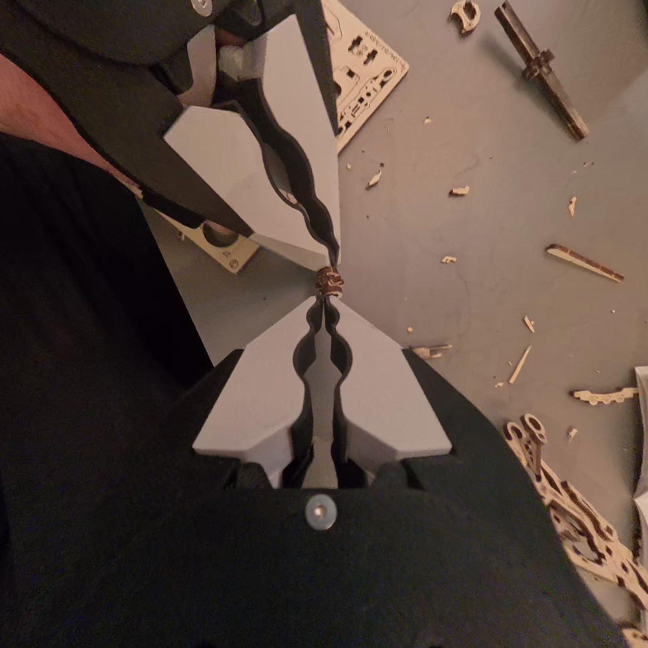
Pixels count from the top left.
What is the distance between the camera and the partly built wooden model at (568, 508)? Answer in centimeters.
About 14.5 cm
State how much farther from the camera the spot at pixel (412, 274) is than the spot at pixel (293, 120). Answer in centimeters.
About 6.8 cm
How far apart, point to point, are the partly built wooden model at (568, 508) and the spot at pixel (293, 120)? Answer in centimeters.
About 23.0 cm
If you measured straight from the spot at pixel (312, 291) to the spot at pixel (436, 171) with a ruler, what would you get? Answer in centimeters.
About 10.9 cm
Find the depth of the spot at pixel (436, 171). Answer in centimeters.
About 17.1 cm
